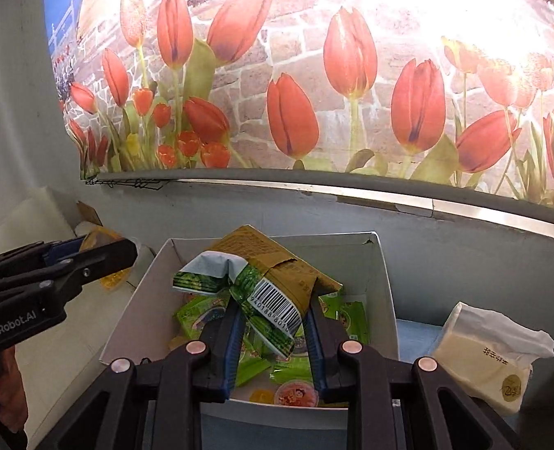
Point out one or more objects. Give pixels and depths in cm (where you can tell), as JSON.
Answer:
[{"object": "tissue pack", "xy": [485, 362]}, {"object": "barcode", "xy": [272, 300], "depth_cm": 9.9}, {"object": "blue table", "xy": [415, 333], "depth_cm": 28.9}, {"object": "white cardboard box", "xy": [383, 279], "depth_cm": 24.3}, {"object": "tan packet", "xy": [264, 255], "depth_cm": 11.9}]

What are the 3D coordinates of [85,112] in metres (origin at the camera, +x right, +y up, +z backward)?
(-0.486, 0.295, -0.458)

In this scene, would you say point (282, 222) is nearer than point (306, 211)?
No

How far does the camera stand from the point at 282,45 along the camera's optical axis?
0.746 ft

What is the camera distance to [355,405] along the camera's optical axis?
55mm

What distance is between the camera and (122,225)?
79.2 cm

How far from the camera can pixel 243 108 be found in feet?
0.965

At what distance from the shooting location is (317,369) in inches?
2.92

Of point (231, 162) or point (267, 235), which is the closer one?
point (231, 162)

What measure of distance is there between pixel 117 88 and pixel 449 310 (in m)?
0.751

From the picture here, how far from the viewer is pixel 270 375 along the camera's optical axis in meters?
0.249

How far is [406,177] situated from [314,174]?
11.0 centimetres

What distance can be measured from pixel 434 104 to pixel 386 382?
0.247 metres

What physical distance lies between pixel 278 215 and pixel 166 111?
0.257 m

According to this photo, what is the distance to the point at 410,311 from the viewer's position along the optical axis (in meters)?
0.394

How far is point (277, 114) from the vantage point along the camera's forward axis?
28.0 centimetres

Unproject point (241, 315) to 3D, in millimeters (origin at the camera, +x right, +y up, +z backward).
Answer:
(-15, -37, -98)

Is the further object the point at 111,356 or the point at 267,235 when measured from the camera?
the point at 267,235
